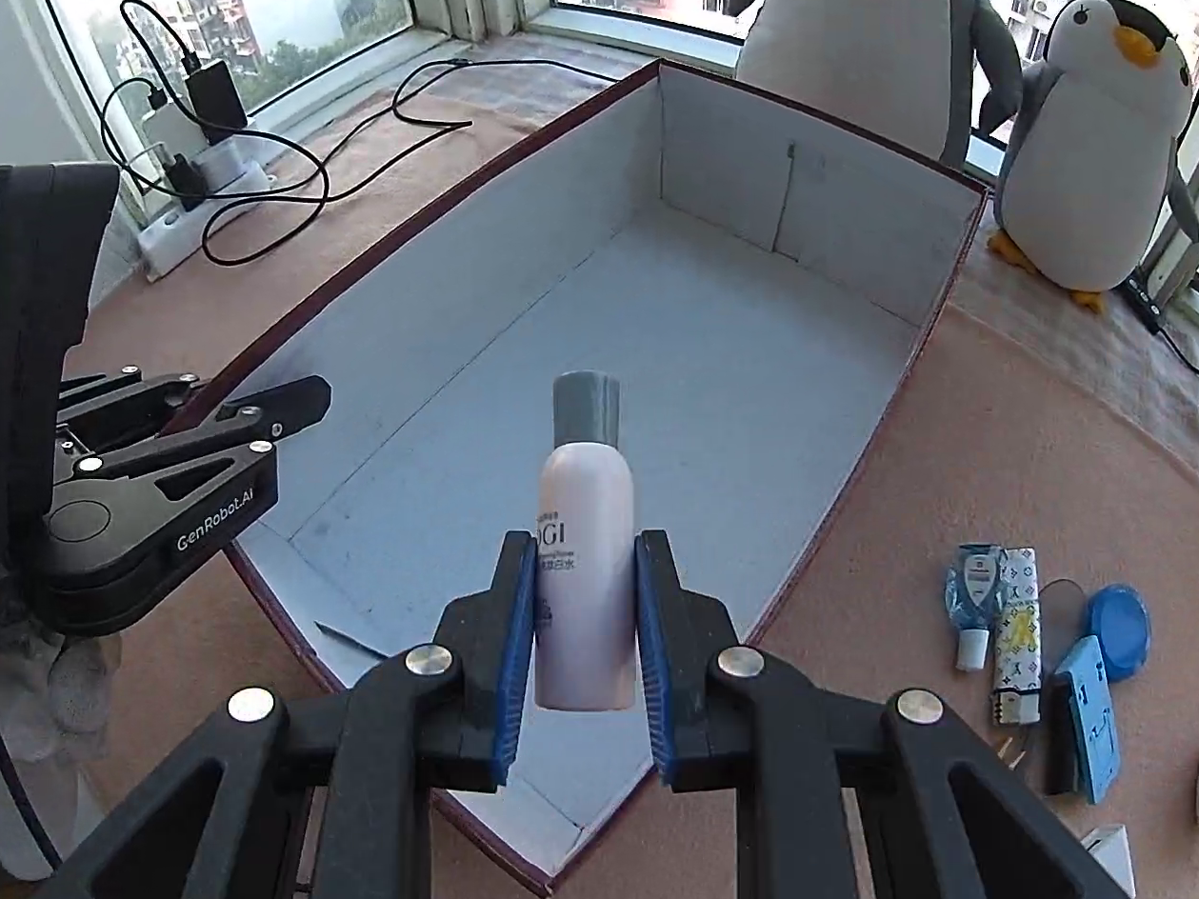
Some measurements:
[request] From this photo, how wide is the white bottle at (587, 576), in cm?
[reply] 1.9cm
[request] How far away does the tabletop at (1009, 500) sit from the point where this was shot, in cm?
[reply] 23.4cm
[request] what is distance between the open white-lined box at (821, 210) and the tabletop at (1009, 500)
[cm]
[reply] 18.2cm
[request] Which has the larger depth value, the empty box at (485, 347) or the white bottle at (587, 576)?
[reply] the empty box
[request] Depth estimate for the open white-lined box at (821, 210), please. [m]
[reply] 0.289m
